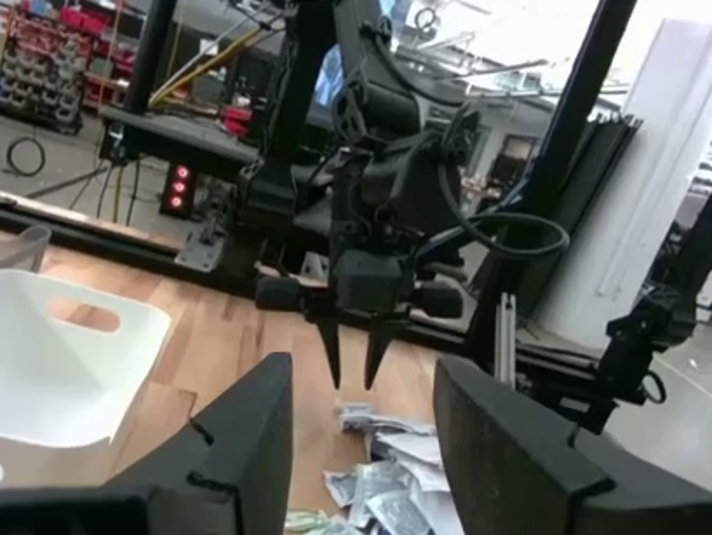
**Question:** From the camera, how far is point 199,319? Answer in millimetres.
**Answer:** 548 mm

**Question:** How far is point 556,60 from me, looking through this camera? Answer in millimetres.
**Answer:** 4445 mm

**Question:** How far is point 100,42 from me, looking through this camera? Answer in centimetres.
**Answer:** 389.7 cm

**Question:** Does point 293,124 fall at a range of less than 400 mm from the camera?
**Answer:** No

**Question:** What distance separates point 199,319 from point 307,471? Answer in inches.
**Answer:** 9.2 in

